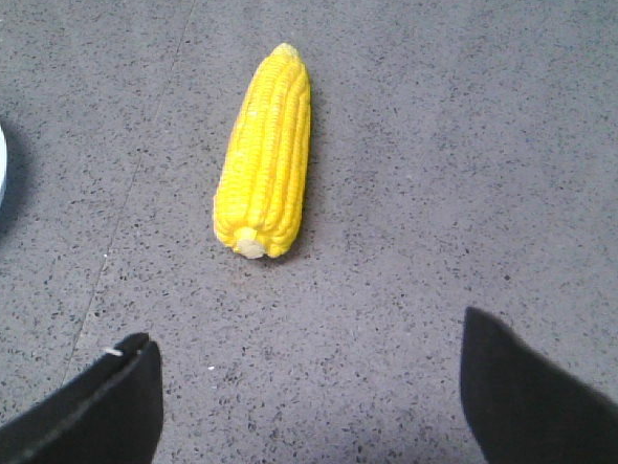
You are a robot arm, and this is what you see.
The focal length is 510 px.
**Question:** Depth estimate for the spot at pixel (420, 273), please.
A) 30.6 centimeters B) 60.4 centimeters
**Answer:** A)

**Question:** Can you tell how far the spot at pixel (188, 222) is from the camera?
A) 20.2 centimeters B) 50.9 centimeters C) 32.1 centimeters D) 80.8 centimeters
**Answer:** C)

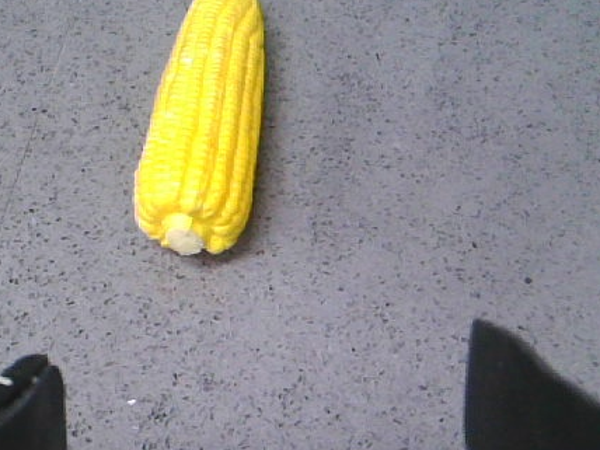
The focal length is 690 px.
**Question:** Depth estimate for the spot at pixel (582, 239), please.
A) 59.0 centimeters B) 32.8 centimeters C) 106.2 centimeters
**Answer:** B)

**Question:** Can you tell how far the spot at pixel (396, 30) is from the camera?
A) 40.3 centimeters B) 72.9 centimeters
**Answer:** A)

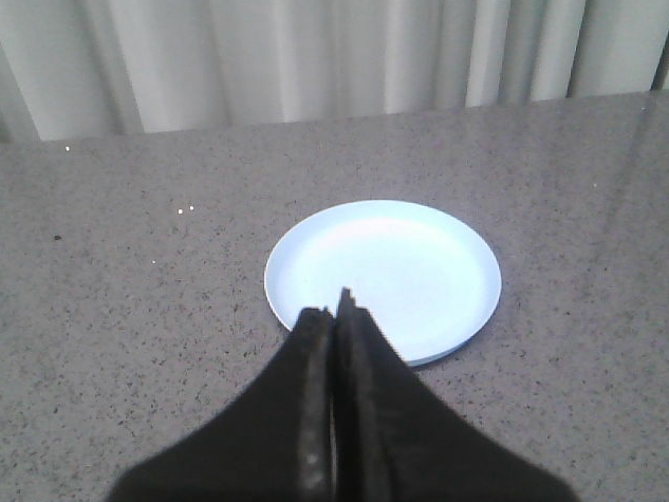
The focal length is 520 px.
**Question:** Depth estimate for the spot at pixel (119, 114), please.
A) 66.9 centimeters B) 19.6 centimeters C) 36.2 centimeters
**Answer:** A)

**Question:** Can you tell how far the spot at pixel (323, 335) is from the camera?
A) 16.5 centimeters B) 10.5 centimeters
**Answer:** B)

